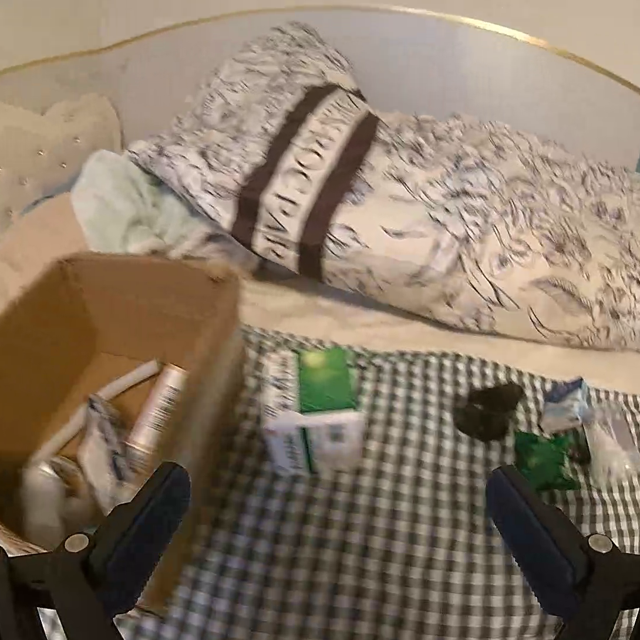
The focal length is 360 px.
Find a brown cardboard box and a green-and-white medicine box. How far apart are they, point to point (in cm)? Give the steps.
Brown cardboard box: pixel (94, 317), depth ≈ 36.7 cm
Green-and-white medicine box: pixel (313, 423), depth ≈ 28.1 cm
Offset across the image ≈ 29.6 cm
Depth offset = 36.7 − 28.1 = 8.6 cm
Distance = √(offset across the image² + depth offset²) = √(29.6² + 8.6²) = 30.8 cm
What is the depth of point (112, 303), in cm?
34.9
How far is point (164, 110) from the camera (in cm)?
102.5
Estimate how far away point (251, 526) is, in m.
0.286
